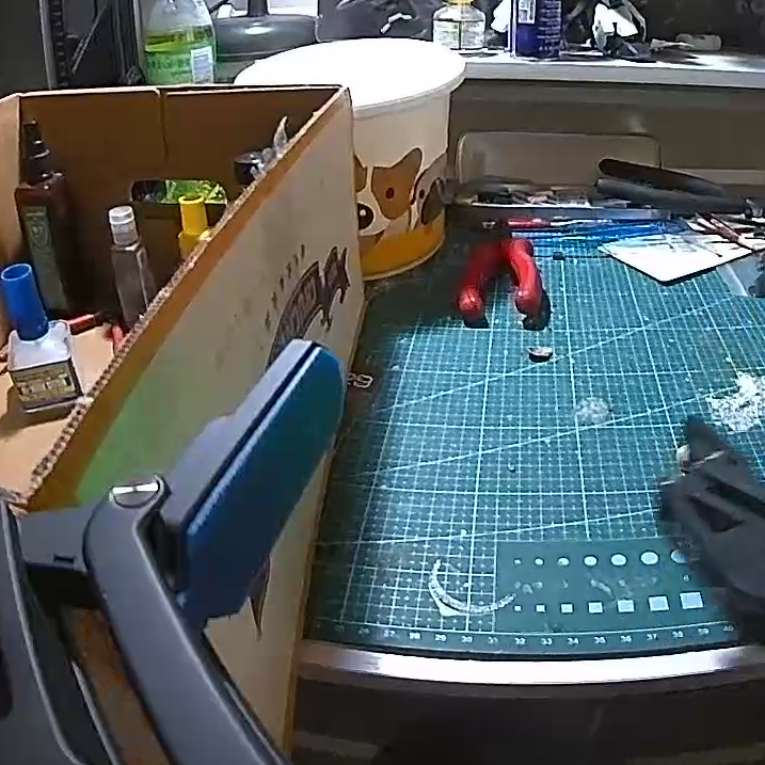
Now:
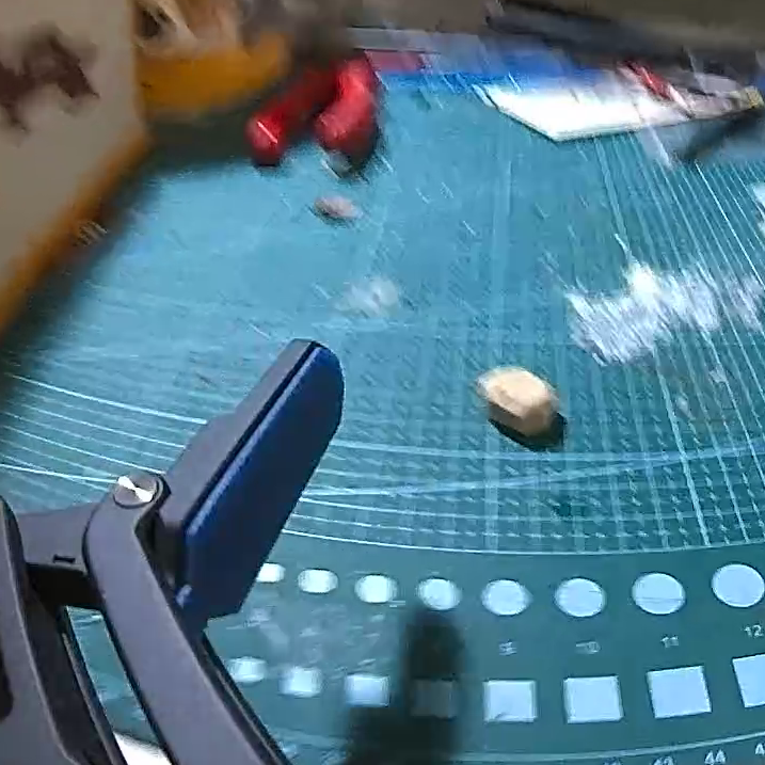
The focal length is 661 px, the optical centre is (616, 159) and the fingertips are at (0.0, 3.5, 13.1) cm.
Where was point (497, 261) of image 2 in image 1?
[653, 376]
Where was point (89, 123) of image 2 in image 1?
[348, 303]
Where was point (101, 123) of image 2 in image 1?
[351, 300]
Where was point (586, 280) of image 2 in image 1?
[711, 383]
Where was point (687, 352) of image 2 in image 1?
out of view
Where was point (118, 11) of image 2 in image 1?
[353, 218]
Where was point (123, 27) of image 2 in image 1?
[355, 228]
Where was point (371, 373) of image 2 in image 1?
[606, 454]
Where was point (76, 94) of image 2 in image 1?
[343, 287]
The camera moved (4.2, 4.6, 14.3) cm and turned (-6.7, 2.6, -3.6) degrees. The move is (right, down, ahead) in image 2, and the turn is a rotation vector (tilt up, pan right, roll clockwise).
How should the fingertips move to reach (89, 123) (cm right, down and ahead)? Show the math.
In image 1: (348, 303)
Lens distortion: too large to triangulate
Estimated depth ≈ 20.4 cm
Right of the camera ≈ -21.4 cm
Down from the camera ≈ -1.5 cm
Offset = (right, down, depth) − fingertips = (-21.4, -1.5, 20.4) − (0.0, 3.5, 13.1) = (-21.4, -5.0, 7.3) cm
Would the fingertips close on that exact spot? no
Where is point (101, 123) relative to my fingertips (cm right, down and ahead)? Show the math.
In image 1: (351, 300)
Lens distortion: too large to triangulate
Estimated depth ≈ 21.6 cm
Right of the camera ≈ -21.7 cm
Down from the camera ≈ -1.5 cm
Offset = (right, down, depth) − fingertips = (-21.7, -1.5, 21.6) − (0.0, 3.5, 13.1) = (-21.7, -5.0, 8.5) cm
Would the fingertips close on that exact spot? no
